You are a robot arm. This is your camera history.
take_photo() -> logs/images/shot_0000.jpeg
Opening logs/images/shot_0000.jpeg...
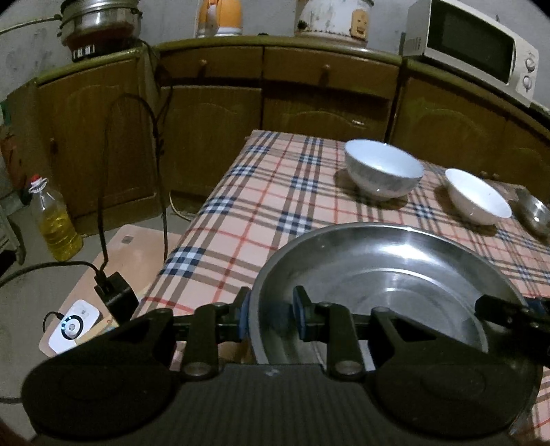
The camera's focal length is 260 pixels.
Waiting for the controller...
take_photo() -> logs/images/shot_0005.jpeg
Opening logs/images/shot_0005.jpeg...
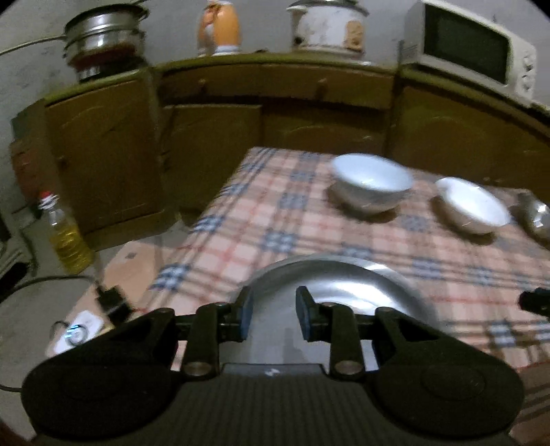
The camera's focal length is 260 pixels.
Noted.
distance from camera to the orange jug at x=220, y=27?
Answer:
Somewhere near 64.6 centimetres.
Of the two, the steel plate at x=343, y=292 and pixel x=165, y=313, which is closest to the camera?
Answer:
Pixel x=165, y=313 is nearer.
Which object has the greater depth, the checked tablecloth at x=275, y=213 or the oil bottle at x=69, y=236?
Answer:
The oil bottle, it's more distant.
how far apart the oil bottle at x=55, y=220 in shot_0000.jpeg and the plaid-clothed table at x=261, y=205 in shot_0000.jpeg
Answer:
Roughly 88.0 centimetres in a straight line.
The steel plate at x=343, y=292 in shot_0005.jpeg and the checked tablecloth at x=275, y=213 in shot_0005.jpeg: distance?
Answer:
My estimate is 17.7 centimetres.
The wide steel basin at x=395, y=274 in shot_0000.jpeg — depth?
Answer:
I'd estimate 20.9 centimetres.
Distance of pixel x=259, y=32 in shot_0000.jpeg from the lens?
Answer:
92.0 centimetres or so.
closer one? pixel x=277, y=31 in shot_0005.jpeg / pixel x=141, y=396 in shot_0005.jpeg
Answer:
I'd say pixel x=141, y=396 in shot_0005.jpeg.
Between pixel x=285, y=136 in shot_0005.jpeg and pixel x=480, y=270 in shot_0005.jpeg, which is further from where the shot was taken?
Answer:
That would be pixel x=285, y=136 in shot_0005.jpeg.
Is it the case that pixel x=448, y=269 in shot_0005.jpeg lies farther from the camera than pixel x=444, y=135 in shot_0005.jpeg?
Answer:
nope
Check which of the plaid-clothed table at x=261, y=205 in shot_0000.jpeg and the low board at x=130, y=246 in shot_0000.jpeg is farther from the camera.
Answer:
That's the low board.
